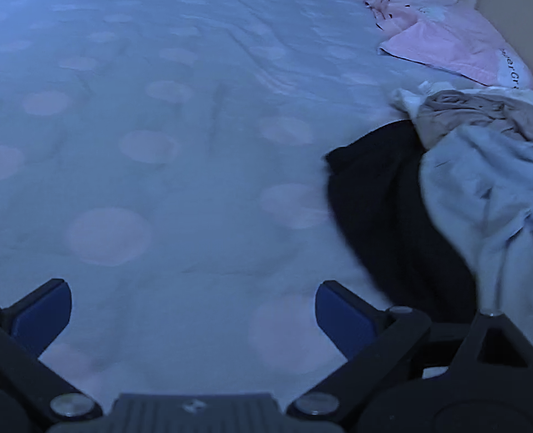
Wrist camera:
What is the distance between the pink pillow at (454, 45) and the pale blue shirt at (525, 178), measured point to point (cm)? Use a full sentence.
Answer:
The distance from the pink pillow at (454, 45) to the pale blue shirt at (525, 178) is 65.1 centimeters.
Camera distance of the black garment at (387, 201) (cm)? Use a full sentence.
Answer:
Looking through the camera, the black garment at (387, 201) is about 41.4 centimeters away.
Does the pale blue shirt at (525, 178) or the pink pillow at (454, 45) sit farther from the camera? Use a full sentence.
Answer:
Of the pale blue shirt at (525, 178) and the pink pillow at (454, 45), the more distant from the viewpoint is the pink pillow.
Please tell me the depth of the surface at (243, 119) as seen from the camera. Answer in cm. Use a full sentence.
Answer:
Along the camera's viewing axis, the surface at (243, 119) is 53.8 centimeters out.
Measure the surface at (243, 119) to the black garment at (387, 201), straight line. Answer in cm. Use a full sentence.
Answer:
The actual distance between the surface at (243, 119) and the black garment at (387, 201) is close to 22.7 centimeters.
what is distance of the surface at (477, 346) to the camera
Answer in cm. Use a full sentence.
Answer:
The range from the camera to the surface at (477, 346) is 7.7 centimeters.
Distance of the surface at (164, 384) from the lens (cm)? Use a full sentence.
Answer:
The camera is separated from the surface at (164, 384) by 25.3 centimeters.
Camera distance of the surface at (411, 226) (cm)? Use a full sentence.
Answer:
The surface at (411, 226) sits 38.5 centimeters from the camera.
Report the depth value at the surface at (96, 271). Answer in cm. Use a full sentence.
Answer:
From the lens, the surface at (96, 271) is about 31.7 centimeters away.
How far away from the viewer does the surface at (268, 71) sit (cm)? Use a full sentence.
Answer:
Looking through the camera, the surface at (268, 71) is about 67.3 centimeters away.
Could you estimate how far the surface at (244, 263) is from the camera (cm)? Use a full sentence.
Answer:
Seen from the camera, the surface at (244, 263) lies at a depth of 35.3 centimeters.
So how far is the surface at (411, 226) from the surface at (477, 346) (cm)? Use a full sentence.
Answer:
Taking depth into account, the surface at (411, 226) and the surface at (477, 346) are 32.3 centimeters apart.
